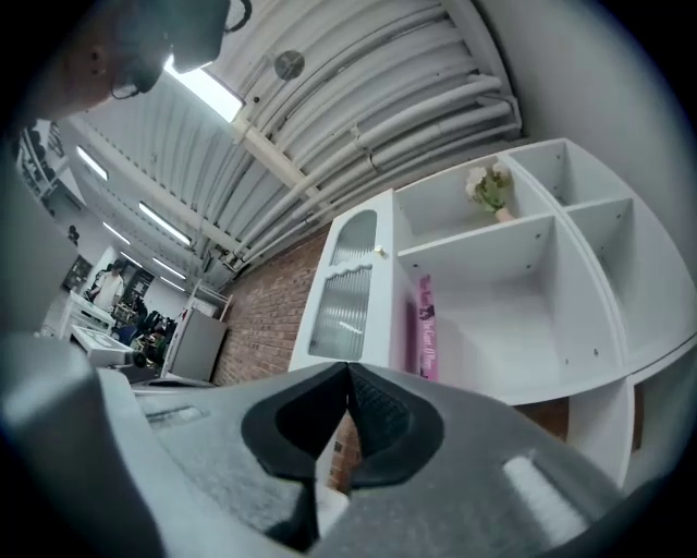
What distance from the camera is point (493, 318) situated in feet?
1.27

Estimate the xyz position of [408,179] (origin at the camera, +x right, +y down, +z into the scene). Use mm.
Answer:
(490, -801, 1188)

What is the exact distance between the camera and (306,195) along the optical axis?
155.4 centimetres

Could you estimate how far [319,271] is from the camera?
0.60m

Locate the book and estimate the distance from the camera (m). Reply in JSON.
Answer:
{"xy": [427, 328], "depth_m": 0.305}

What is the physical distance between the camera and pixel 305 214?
1601mm

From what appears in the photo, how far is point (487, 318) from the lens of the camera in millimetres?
399

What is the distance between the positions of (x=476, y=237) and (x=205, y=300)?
3568 mm

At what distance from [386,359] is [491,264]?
39.2cm

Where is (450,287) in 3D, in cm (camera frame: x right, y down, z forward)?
(33.4, 3.3, 49.3)

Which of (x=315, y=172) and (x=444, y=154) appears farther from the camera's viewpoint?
(x=315, y=172)

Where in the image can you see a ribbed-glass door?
(343,289)

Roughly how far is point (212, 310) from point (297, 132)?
3.02m

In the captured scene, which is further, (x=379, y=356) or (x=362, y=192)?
(x=362, y=192)

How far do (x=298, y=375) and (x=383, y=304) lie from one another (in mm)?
301

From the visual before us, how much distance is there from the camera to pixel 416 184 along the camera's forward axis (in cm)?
56.6

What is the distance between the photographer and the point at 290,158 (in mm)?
1504

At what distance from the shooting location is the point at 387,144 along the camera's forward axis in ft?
3.30

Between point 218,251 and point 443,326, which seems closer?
point 443,326
